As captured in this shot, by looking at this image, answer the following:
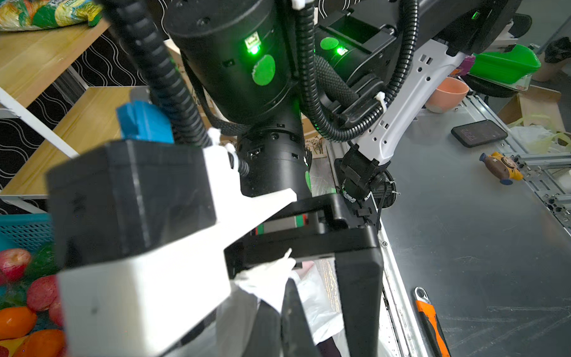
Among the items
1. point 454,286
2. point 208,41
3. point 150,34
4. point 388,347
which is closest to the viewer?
point 150,34

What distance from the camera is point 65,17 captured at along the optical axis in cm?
29.3

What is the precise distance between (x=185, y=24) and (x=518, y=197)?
2.559 feet

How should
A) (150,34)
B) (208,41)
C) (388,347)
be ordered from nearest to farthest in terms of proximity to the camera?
(150,34) < (208,41) < (388,347)

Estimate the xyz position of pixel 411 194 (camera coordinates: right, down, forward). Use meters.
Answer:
(0.321, 0.038, 0.545)

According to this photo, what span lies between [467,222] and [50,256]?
88.2cm

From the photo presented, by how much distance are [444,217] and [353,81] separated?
506mm

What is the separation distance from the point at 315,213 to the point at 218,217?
0.055 metres

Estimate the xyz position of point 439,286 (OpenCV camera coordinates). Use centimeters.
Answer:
(30.7, 20.0, 43.4)

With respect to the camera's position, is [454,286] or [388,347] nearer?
[388,347]

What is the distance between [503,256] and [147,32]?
2.221 feet

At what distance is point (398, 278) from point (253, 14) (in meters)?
0.498

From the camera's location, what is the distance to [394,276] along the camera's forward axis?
0.444 metres

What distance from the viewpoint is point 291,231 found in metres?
0.110

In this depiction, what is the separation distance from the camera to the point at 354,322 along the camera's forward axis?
97 mm

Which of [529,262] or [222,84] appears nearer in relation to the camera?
[222,84]

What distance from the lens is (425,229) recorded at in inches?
19.53

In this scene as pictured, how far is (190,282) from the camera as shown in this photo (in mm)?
54

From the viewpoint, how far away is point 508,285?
1.428ft

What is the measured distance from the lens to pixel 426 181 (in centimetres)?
56.6

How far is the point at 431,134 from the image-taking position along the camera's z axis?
0.657m

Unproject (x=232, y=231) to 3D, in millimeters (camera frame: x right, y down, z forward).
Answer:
(-18, 17, 74)

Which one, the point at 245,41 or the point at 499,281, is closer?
the point at 245,41
